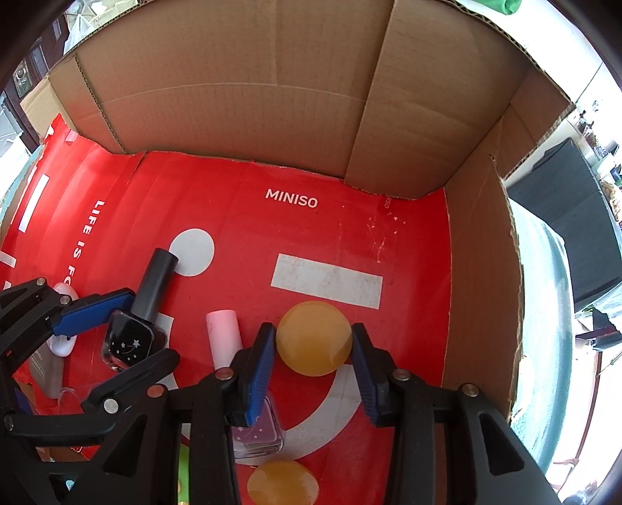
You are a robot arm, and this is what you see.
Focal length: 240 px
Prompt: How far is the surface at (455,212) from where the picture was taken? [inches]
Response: About 4.8 in.

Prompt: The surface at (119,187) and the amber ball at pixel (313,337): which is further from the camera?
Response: The surface at (119,187).

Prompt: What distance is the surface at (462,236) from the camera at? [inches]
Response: About 4.4 in.

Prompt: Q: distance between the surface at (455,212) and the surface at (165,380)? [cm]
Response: About 19.8 cm.

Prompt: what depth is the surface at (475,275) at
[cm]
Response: About 9.4 cm.

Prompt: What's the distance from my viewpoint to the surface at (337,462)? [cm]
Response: About 10.3 cm.

